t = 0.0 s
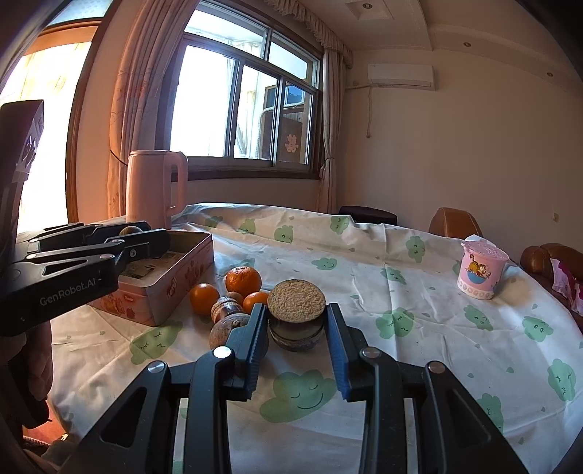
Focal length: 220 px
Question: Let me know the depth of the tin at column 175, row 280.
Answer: 23.5 cm

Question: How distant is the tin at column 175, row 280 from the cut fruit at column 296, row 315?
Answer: 18.8 cm

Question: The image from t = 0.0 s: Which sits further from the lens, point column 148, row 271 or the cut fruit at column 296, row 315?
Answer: point column 148, row 271

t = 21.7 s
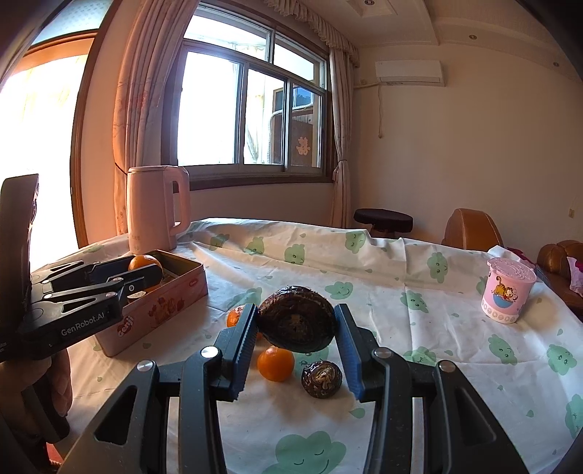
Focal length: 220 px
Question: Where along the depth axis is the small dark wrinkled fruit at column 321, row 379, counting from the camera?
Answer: 16.6 cm

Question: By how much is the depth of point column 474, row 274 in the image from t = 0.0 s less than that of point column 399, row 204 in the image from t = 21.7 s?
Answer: 196.3 cm

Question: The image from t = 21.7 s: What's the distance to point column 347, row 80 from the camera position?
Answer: 193.1 cm

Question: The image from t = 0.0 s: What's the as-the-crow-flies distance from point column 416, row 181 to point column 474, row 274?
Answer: 221.8 cm

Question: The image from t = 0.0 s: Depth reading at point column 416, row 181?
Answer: 209.2 cm

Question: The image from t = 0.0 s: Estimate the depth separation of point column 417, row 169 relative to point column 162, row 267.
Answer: 172.4 cm

